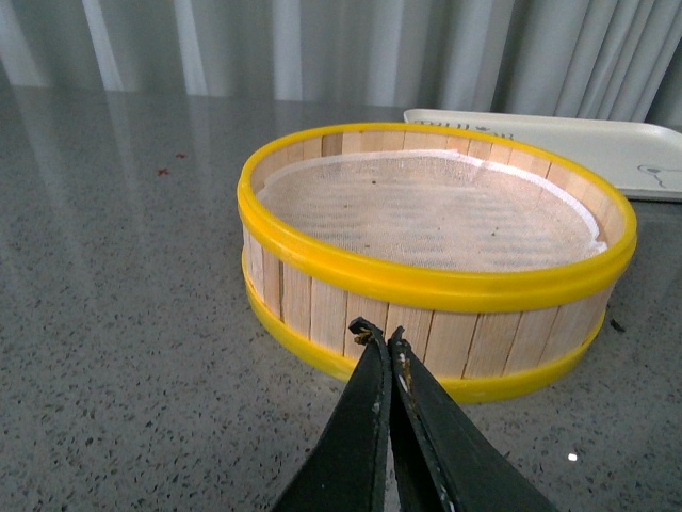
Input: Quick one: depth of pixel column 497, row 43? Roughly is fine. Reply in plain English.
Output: Roughly 66 centimeters.
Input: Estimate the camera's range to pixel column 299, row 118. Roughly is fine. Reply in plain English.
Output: Estimated at 63 centimeters.
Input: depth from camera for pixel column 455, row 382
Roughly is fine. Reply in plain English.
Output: Looks like 18 centimeters.
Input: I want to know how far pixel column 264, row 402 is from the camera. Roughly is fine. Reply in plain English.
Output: Close to 19 centimeters.
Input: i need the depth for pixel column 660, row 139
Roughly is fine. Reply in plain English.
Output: 61 centimeters from the camera.
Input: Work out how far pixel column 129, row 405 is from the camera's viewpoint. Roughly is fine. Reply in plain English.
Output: Somewhere near 18 centimeters.
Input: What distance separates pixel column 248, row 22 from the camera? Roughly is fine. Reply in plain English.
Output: Around 67 centimeters.
